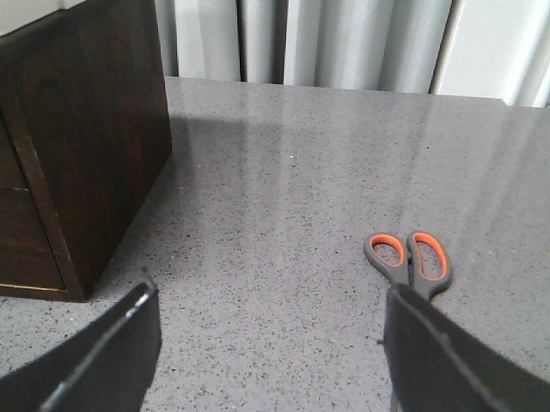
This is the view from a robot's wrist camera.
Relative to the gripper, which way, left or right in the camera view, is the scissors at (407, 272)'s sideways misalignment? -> Right
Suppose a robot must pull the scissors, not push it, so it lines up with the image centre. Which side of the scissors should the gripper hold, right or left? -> Left
